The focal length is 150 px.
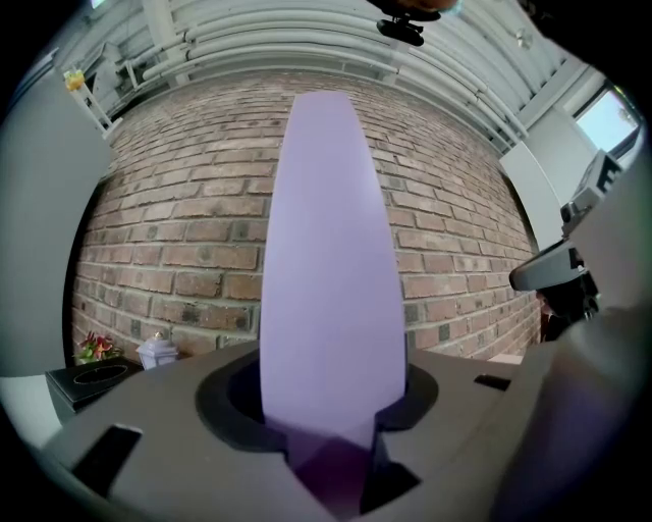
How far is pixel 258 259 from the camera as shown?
0.28 metres

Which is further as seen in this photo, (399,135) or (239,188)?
(399,135)

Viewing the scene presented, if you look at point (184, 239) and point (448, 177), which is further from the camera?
point (448, 177)

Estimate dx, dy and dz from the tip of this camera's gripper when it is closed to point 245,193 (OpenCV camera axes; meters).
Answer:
(-0.195, -0.212, 0.208)

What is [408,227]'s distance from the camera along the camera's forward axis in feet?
1.19

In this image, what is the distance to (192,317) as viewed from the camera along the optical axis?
23.4cm

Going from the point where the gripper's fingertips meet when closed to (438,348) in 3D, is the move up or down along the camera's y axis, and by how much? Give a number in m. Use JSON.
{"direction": "down", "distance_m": 0.157}

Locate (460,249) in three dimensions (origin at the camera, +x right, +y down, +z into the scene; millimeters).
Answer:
(415, -36, 380)

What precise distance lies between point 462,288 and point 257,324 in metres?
0.52

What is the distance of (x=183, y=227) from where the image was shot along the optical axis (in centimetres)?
27.5

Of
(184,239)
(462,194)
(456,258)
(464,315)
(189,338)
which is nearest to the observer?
(189,338)

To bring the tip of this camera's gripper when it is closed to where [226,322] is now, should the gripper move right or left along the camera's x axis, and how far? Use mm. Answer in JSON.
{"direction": "left", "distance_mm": 190}

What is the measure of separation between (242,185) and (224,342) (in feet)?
1.13

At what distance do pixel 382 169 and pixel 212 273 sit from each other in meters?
0.51

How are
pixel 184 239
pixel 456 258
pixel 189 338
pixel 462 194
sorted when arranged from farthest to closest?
pixel 462 194 > pixel 456 258 > pixel 184 239 > pixel 189 338

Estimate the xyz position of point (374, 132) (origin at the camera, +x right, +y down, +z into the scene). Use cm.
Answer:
(18.5, -48.8, 46.5)

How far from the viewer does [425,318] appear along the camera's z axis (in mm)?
306

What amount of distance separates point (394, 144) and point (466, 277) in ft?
1.71

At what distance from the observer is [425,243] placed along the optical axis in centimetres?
35.8

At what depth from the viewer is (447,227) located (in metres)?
0.39

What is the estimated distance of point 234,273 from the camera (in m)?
0.27

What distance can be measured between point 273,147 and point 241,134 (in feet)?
0.47

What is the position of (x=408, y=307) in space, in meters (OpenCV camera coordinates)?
(0.181, 0.102, 0.306)

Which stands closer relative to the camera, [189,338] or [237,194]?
[189,338]

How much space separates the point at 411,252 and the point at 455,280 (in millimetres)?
169

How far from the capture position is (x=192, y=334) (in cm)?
22.5

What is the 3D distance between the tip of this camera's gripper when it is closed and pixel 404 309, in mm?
260
